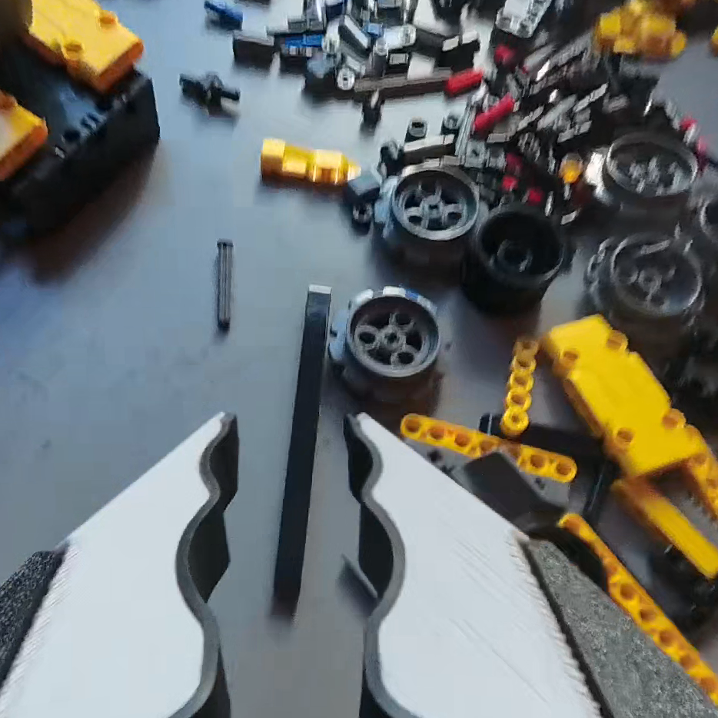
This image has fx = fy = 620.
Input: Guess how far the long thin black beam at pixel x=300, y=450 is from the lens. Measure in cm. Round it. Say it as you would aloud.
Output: nineteen centimetres
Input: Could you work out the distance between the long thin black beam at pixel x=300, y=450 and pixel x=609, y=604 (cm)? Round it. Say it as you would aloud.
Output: twelve centimetres
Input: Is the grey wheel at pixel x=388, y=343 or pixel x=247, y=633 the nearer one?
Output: pixel x=247, y=633
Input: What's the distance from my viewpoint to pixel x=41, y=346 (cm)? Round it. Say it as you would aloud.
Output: twenty centimetres
